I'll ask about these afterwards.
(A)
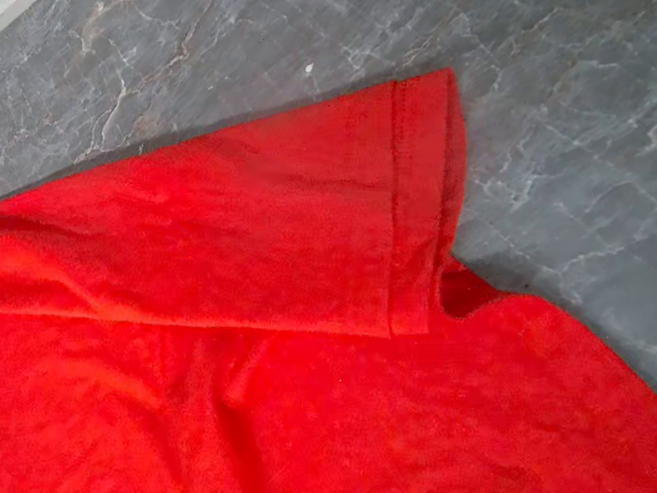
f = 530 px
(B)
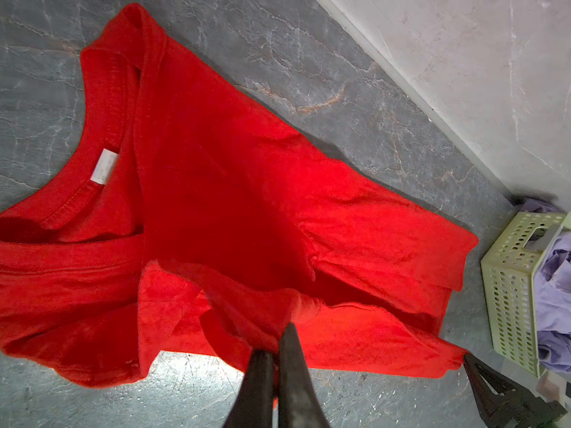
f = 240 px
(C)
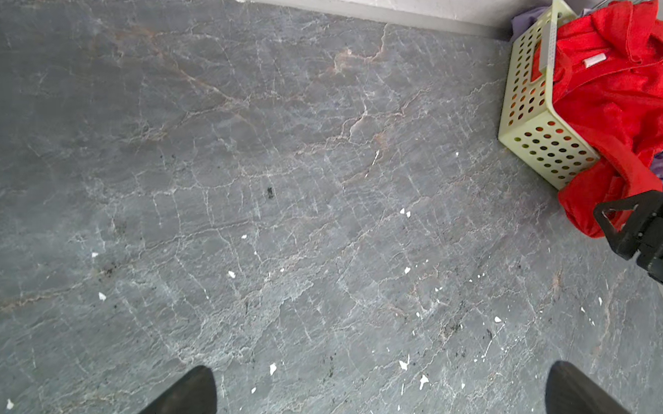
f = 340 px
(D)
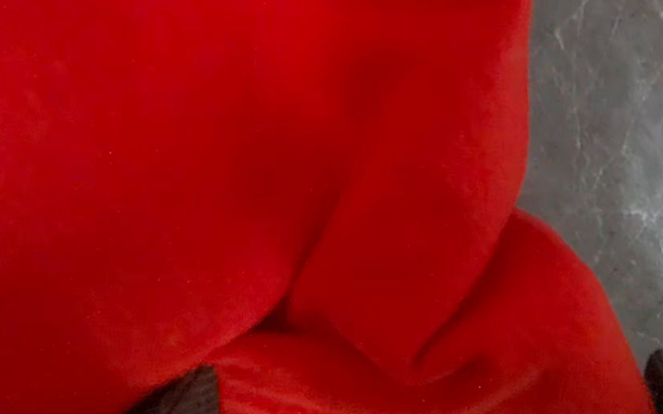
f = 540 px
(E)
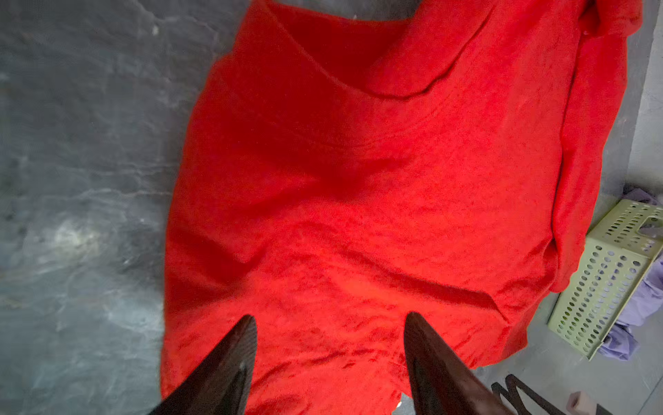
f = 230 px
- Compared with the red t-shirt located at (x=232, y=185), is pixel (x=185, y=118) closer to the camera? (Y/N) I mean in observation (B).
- Y
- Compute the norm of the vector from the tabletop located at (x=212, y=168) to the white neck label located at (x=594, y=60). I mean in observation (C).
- 18.7 inches
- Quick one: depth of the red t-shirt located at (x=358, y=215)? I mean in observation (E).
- 5.1 inches
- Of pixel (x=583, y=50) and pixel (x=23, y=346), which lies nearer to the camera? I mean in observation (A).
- pixel (x=583, y=50)
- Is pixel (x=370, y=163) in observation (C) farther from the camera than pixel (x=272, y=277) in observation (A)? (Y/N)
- Y
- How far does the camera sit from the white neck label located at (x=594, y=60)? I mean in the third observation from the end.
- 15.6 inches
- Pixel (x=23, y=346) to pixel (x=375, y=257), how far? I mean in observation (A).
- 9.5 inches
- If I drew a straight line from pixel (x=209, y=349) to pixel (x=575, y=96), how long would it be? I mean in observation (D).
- 3.1 inches
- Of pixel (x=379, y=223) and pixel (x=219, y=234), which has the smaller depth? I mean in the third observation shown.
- pixel (x=219, y=234)
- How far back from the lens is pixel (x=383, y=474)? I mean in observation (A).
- 10.4 inches
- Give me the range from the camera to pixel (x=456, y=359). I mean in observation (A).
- 10.3 inches
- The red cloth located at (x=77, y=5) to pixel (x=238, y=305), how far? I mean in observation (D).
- 1.9 inches
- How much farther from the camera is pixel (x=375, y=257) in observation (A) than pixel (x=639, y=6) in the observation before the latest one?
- 6.7 inches
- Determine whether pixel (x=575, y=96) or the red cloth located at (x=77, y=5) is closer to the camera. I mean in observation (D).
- the red cloth located at (x=77, y=5)
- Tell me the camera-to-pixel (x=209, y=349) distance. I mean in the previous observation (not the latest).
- 3.8 inches
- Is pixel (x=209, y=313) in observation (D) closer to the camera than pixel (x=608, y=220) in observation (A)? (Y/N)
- Y
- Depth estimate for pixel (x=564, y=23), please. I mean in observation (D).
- 3.7 inches
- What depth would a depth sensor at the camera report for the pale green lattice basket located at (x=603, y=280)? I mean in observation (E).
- 18.0 inches
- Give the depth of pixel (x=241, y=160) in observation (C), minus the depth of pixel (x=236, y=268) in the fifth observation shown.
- 7.4 inches
